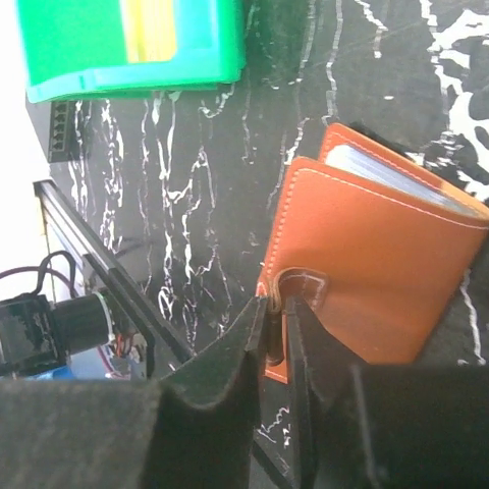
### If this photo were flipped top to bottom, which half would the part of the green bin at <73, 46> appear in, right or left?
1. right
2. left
2. left

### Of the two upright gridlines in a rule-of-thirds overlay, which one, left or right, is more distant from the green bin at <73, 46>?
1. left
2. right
2. right

